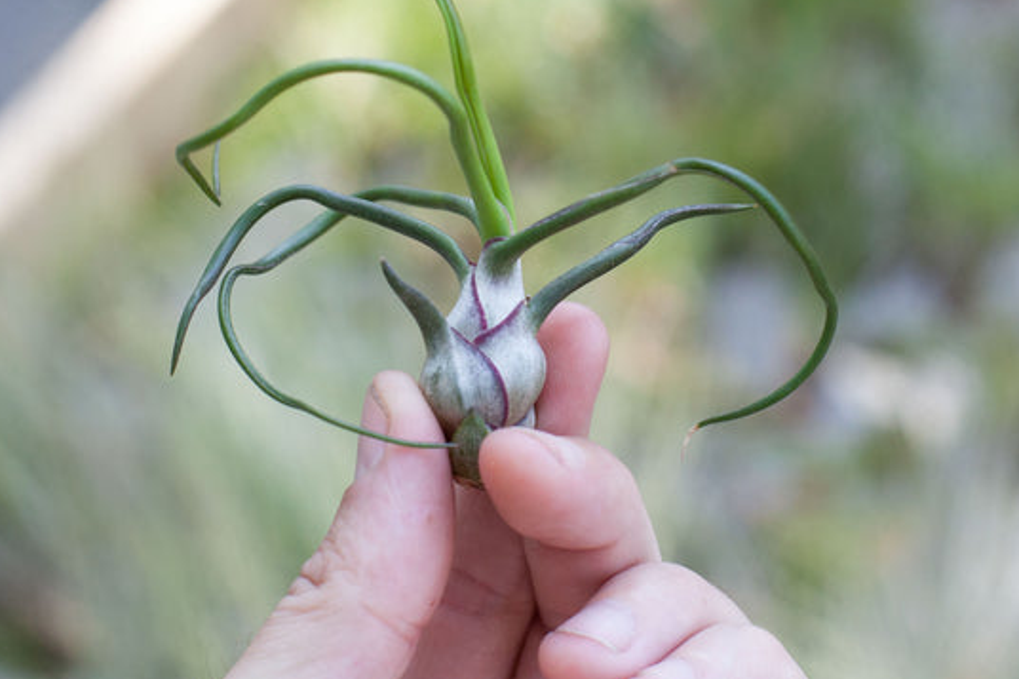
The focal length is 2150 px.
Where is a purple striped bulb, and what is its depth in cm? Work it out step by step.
Pixel: (478, 358)
Edges: (480, 482), (489, 244)
Apparent size = sqrt((489 - 480)**2 + (482 - 244)**2) = 238 px
True size ~ 3.4 cm
Depth = focal length * true size / apparent size = 2150 * 3.4 / 238 = 30.7 cm
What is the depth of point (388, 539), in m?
0.324
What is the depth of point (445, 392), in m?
0.310
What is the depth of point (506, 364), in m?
0.307
